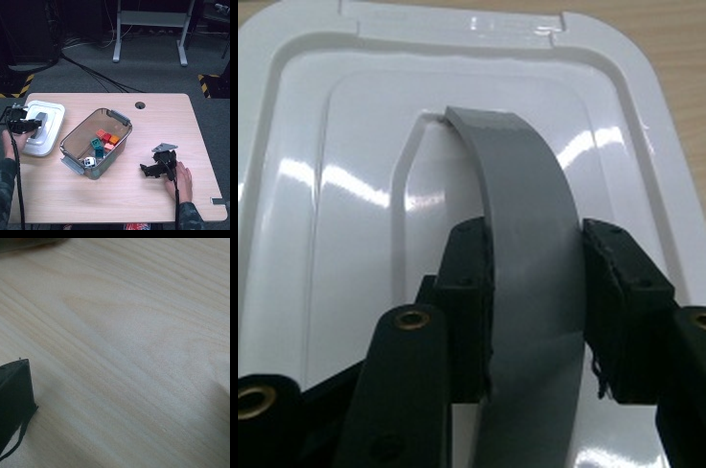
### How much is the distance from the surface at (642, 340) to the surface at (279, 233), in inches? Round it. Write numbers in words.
Four inches

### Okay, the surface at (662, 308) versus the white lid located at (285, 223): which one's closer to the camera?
The surface at (662, 308)

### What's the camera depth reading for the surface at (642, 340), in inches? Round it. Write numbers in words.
Three inches

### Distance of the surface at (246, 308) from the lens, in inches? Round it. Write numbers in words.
Four inches

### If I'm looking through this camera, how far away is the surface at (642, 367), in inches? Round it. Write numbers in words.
Three inches

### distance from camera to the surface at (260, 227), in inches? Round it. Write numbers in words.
Five inches

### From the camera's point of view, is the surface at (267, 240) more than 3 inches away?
Yes

